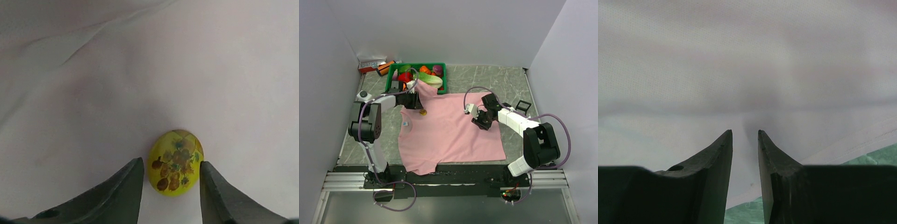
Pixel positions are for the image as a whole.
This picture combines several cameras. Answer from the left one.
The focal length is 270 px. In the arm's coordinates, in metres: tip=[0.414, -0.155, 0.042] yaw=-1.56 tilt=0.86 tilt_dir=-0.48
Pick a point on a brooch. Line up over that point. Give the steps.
Brooch: pixel (177, 161)
Where the gripper would land: (158, 158)
Error right in the image ≈ 0.012 m
Error up in the image ≈ -0.002 m
Image right, in the arm's axes = (cos(yaw), sin(yaw)) = (cos(-1.56), sin(-1.56)) = (0.011, -1.000)
Image up, in the arm's axes = (-sin(yaw), cos(yaw)) = (1.000, 0.011)
Move = error right · image right + error up · image up = 0.012 · (0.011, -1.000) + (-0.002) · (1.000, 0.011) = (-0.002, -0.012) m
Target = tip + move = (0.414, -0.155) + (-0.002, -0.012) = (0.412, -0.167) m
Distance to move = √((-0.002)² + (-0.012)²) = 0.012 m
Already lined up (within 0.02 m)? 0.012 < 0.02, so yes
